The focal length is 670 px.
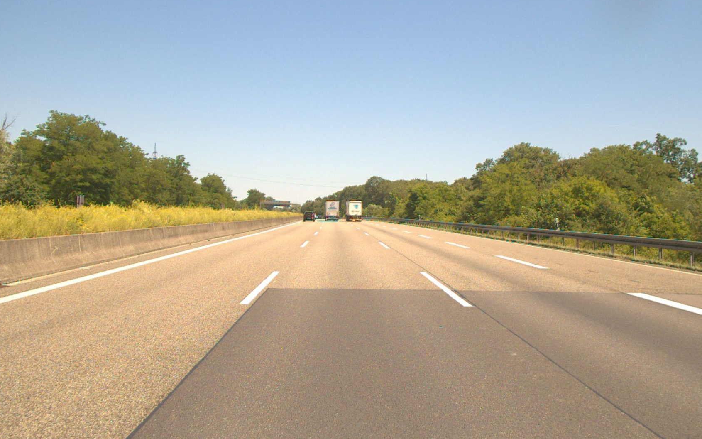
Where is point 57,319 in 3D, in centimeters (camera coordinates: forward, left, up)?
(928, 403, -131)

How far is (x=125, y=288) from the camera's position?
13044 millimetres

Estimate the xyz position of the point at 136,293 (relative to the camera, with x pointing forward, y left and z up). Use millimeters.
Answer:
(12211, 3882, -1279)

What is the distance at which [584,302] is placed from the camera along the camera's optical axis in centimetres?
1186

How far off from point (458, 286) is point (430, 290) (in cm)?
120

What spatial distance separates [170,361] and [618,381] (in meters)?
4.34

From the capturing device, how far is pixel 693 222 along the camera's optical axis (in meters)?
24.0

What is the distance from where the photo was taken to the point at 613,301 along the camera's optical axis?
12062 mm

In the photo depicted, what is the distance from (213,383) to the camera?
6.00 m

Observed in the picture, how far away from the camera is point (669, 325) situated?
9.47 m

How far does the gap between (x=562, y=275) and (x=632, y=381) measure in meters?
11.2

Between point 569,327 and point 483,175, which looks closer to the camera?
point 569,327

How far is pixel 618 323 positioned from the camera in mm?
9499

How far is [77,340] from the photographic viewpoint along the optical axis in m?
7.93

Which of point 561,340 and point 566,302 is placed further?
point 566,302

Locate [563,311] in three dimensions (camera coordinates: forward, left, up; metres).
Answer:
(10.81, -3.43, -1.41)

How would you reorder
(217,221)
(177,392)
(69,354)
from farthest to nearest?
(217,221) → (69,354) → (177,392)

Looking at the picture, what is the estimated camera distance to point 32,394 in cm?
546

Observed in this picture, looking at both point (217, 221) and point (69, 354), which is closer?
point (69, 354)

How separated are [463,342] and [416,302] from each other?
3.54 meters

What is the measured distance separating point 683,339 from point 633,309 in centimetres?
268

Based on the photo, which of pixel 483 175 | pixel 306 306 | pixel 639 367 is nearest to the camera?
pixel 639 367

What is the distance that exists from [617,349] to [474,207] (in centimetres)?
4910
